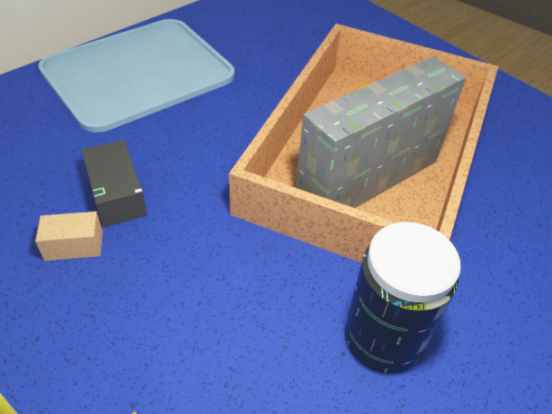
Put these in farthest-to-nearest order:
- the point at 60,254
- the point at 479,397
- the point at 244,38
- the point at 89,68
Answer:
the point at 244,38 > the point at 89,68 > the point at 60,254 > the point at 479,397

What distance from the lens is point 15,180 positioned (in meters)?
0.725

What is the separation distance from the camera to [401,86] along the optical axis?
64.8 cm

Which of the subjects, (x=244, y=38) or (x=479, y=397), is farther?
(x=244, y=38)

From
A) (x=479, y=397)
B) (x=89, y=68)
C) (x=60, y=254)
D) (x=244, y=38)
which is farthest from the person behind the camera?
(x=244, y=38)

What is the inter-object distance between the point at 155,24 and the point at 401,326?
731 millimetres

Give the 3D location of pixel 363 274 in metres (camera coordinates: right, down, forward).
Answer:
(0.079, 0.061, 0.491)

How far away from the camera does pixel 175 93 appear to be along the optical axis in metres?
0.858

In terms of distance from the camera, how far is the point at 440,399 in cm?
54.9

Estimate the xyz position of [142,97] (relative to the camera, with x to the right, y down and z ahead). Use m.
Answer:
(-0.208, -0.170, 0.847)

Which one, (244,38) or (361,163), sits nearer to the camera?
(361,163)

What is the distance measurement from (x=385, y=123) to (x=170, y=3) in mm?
694

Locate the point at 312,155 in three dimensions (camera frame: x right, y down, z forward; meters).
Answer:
(0.042, -0.059, 0.629)

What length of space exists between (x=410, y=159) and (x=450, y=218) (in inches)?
5.24

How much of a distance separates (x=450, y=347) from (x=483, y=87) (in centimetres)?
39.1

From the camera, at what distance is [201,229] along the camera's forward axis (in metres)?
0.682

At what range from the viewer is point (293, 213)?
646 mm

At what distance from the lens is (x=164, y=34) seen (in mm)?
969

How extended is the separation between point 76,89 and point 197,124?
20.7 centimetres

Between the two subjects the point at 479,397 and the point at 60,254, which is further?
the point at 60,254

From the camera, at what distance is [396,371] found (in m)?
0.557

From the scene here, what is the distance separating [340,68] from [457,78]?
0.946 ft

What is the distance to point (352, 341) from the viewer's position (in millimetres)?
559
